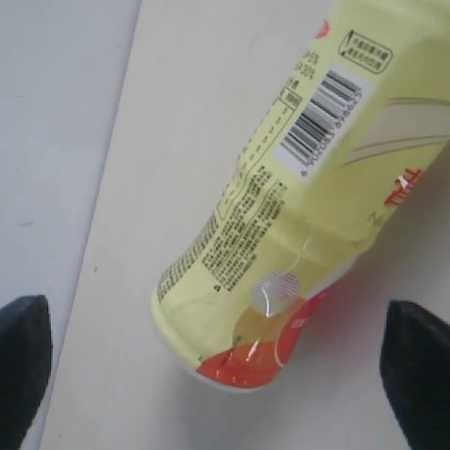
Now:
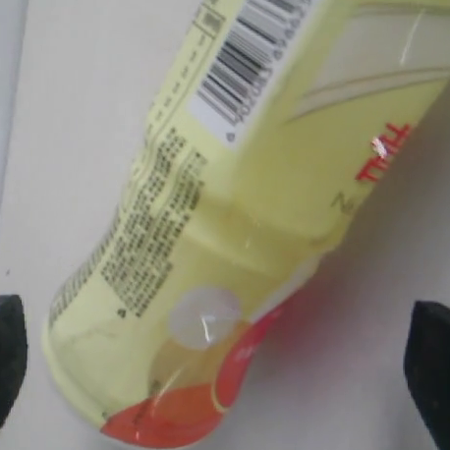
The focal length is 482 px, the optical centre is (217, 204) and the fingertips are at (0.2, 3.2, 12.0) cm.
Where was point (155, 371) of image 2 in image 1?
[238, 330]
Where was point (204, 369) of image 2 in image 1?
[271, 331]
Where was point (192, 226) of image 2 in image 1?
[272, 230]
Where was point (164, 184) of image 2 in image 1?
[254, 202]
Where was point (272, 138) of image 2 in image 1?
[331, 175]
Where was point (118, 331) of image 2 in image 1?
[214, 300]
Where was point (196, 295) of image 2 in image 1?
[270, 277]
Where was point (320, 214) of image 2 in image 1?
[359, 226]
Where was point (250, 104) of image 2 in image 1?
[318, 154]
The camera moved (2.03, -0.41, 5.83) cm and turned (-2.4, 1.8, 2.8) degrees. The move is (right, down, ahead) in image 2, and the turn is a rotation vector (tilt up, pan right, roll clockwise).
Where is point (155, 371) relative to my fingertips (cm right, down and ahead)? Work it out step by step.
In image 1: (238, 330)
Lens distortion: small
With the camera's turn undone = (238, 330) rotated by (2.4, -1.8, -2.8) degrees = (228, 308)
Shift in x = 228 − 155 = 73 px
Pixels from centre = 228 − 217 = 11 px
Depth = (focal length × move right − pixels from centre × move ahead) / shift = (482 × 2.03 − 11 × 5.83) / 73 = (978.46 − 64.13) / 73 = 914.33 / 73 = 12.5 cm
Right of the camera = (x − centre x) × depth / focal length = (155 − 217) × 12.5 / 482 = -1.6 cm
Down from the camera = (y − centre y) × depth / focal length = (371 − 204) × 12.5 / 482 = 4.3 cm
Offset = (right, down, depth) − fingertips = (-1.6, 4.3, 12.5) − (0.2, 3.2, 12.0) = (-1.8, 1.1, 0.5) cm
Would closing now pinch that exact spot? maybe
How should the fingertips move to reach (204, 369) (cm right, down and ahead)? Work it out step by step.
In image 1: (271, 331)
Lens distortion: small
With the camera's turn undone = (271, 331) rotated by (2.4, -1.8, -2.8) degrees = (261, 307)
Shift in y = 307 − 369 = -62 px
Pixels from centre = 307 − 204 = 103 px
Depth = (focal length × move down − pixels from centre × move ahead) / shift = (482 × (-0.41) − 103 × 5.83) / (-62) = (-197.62 − 600.49) / (-62) = -798.11 / (-62) = 12.9 cm
Right of the camera = (x − centre x) × depth / focal length = (204 − 217) × 12.9 / 482 = -0.3 cm
Down from the camera = (y − centre y) × depth / focal length = (369 − 204) × 12.9 / 482 = 4.4 cm
Offset = (right, down, depth) − fingertips = (-0.3, 4.4, 12.9) − (0.2, 3.2, 12.0) = (-0.5, 1.2, 0.9) cm
Would closing now pinch that exact spot? maybe
